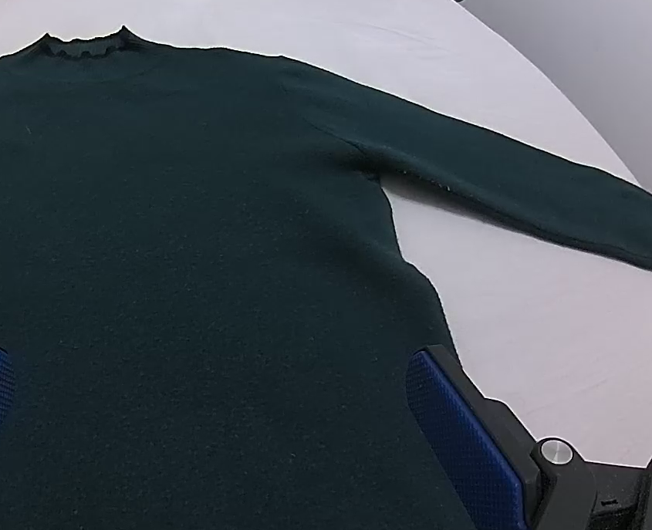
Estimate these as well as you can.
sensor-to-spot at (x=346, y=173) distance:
458 millimetres
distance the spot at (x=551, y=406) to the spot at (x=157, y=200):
384 millimetres
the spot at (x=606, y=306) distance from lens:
463 millimetres
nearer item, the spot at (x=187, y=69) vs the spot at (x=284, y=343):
The spot at (x=284, y=343)
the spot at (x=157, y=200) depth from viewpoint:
377 millimetres
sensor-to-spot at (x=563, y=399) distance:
377 millimetres
